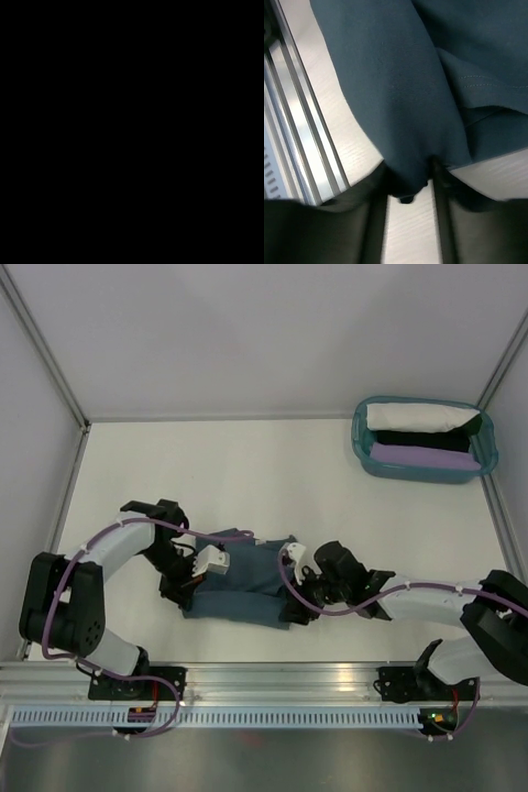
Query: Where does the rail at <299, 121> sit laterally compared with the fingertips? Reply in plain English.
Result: Something like 12.9 cm left.
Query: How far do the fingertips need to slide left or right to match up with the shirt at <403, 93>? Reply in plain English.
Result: 0.3 cm left, roughly.
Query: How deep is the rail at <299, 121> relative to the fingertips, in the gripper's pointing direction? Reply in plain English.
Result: Roughly 9.0 cm ahead of the tips.
